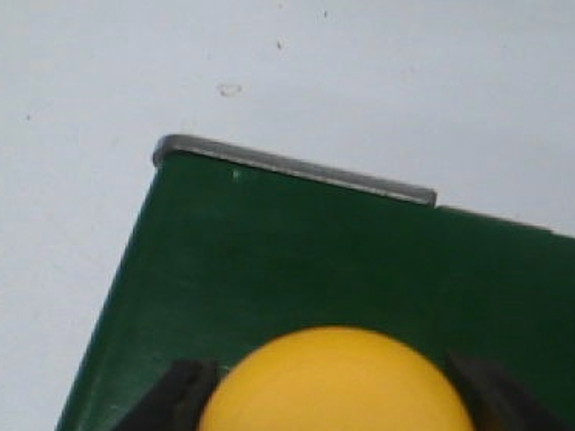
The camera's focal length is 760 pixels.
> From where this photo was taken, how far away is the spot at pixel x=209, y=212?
About 20.4 cm.
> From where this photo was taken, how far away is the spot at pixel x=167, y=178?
About 21.1 cm.
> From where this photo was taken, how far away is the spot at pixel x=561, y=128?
About 30.0 cm.
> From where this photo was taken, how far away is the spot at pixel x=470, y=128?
About 30.0 cm.
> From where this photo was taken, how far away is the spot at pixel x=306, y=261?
About 19.8 cm.
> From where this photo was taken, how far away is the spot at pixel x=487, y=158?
About 29.4 cm.
